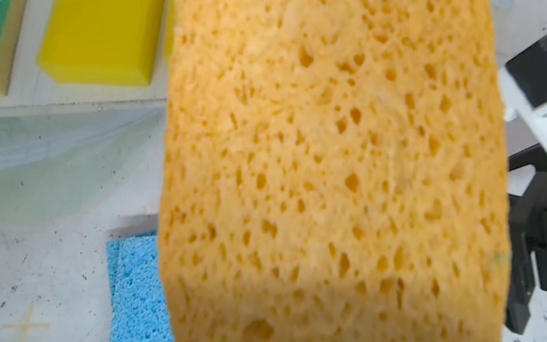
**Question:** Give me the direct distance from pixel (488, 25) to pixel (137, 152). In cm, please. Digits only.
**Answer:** 35.3

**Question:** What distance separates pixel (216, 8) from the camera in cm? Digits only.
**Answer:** 7.3

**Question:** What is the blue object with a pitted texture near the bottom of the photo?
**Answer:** It looks like a blue sponge.

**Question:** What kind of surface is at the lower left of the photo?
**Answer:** A pale, marked surface

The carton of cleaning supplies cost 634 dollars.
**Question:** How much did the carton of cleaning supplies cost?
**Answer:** The carton of cleaning supplies cost 634 dollars.

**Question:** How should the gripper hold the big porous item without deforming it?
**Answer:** Squeeze it gently

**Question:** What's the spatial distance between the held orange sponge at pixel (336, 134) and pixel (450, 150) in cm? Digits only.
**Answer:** 2.2

